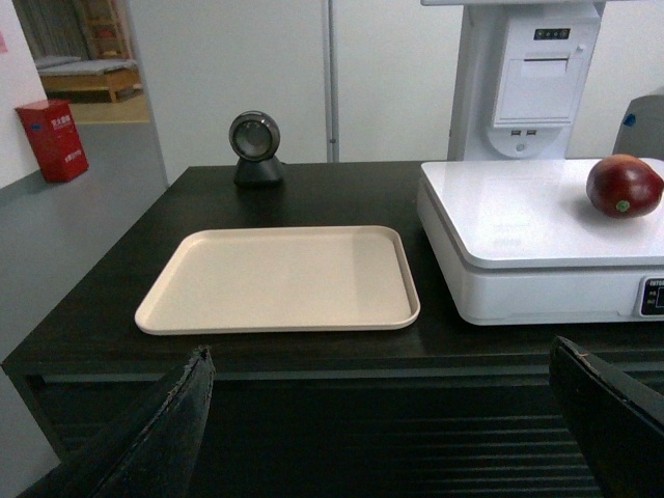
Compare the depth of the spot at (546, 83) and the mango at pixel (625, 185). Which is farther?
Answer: the spot at (546, 83)
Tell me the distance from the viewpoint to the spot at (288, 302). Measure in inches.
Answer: 18.7in
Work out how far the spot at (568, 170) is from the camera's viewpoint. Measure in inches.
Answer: 23.0in
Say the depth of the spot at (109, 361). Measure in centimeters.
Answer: 40.5cm
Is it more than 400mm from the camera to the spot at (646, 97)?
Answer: yes
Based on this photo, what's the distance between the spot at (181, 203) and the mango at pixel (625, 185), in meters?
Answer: 0.646m
